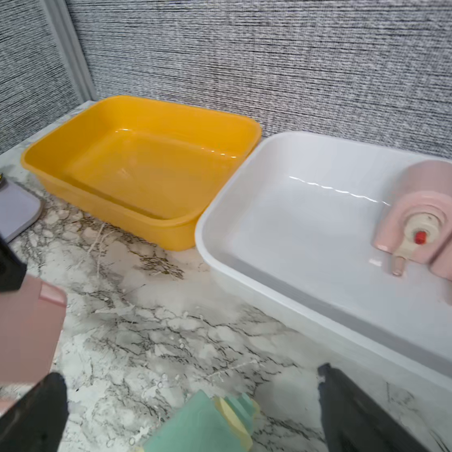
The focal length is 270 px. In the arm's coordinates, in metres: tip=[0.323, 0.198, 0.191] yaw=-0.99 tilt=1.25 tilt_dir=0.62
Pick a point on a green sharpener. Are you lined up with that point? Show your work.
Green sharpener: at (196, 449)
Spot straight below the gripper: (214, 447)
Gap right in the image: about -0.011 m
Gap up in the image: about -0.001 m
Image right, in the arm's axes = (cos(yaw), sin(yaw)) = (cos(-0.99), sin(-0.99)) = (0.549, -0.836)
Image up, in the arm's axes = (-sin(yaw), cos(yaw)) = (0.836, 0.549)
Move = gap right * image right + gap up * image up = -0.011 * (0.549, -0.836) + (-0.001) * (0.836, 0.549) = (-0.007, 0.009) m
New position = tip + move = (0.323, 0.198) + (-0.007, 0.009) = (0.316, 0.207) m
Distance to move = sqrt((-0.007)^2 + 0.009^2) = 0.011 m
Lined up (within 0.02 m)? 0.011 < 0.02, so yes
